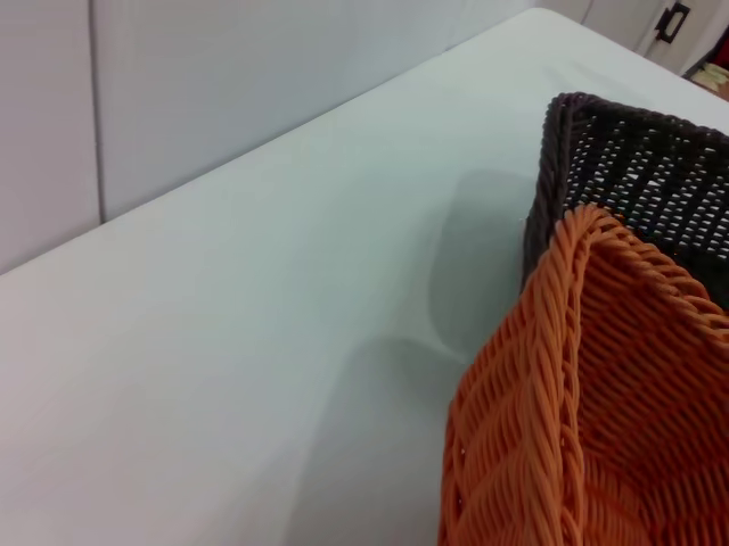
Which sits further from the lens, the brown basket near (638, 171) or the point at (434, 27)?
the point at (434, 27)

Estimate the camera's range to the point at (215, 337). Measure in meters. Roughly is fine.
0.41 m

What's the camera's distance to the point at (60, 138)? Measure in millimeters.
377 mm

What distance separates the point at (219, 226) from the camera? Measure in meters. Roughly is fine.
0.48 m

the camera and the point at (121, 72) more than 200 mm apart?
yes

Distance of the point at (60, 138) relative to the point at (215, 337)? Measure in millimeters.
138 mm

